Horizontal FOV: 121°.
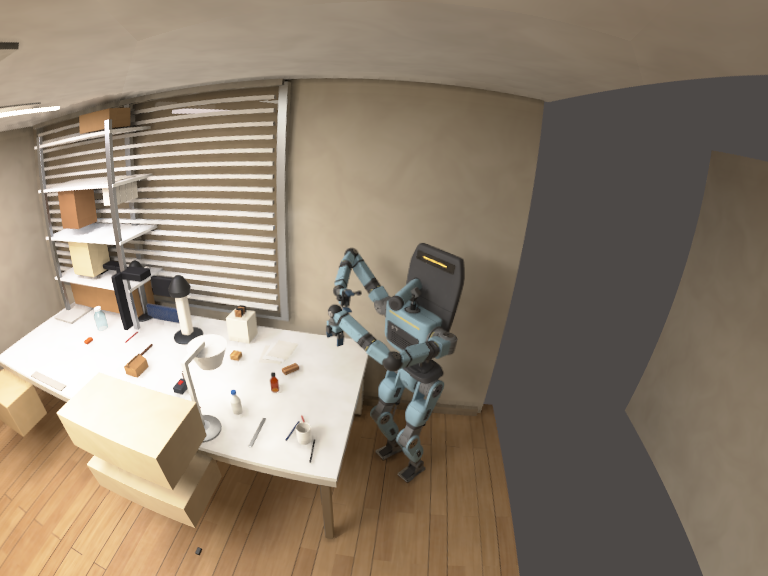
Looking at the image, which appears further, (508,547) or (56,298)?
(56,298)

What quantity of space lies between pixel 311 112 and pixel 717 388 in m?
4.032

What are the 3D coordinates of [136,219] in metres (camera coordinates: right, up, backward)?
(-2.398, 0.664, -2.933)

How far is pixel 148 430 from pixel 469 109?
2.848 meters

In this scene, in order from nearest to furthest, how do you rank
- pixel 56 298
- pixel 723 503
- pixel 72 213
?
1. pixel 723 503
2. pixel 72 213
3. pixel 56 298

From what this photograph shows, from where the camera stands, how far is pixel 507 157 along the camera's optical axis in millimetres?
2515

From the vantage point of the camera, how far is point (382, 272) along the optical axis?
3003mm

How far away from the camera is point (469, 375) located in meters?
3.336

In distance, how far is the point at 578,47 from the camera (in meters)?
0.931

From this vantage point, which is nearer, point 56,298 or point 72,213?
point 72,213

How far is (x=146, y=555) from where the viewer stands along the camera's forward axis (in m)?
1.710

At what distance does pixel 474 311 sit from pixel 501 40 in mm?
2302

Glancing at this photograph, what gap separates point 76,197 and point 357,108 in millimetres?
2727

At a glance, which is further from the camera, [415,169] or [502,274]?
[502,274]

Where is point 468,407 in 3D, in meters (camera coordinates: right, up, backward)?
(0.849, -1.201, -3.469)

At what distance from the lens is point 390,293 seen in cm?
307.3

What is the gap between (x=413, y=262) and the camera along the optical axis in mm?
2332

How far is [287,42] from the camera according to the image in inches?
51.57

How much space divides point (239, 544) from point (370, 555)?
93.6 centimetres

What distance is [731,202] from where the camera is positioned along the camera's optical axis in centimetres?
205.3

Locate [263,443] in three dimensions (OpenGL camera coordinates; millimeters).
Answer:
(-719, -928, -1964)

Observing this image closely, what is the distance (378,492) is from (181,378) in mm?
1748

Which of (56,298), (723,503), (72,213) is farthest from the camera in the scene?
(56,298)
